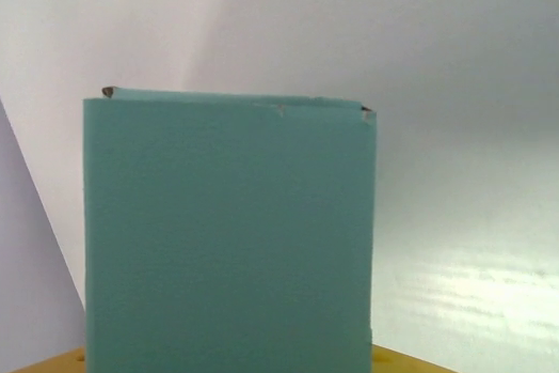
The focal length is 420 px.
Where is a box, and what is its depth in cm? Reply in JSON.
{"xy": [226, 267], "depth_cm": 6.0}
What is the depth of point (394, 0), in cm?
13.0
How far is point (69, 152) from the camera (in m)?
0.461
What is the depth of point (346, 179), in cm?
6.0
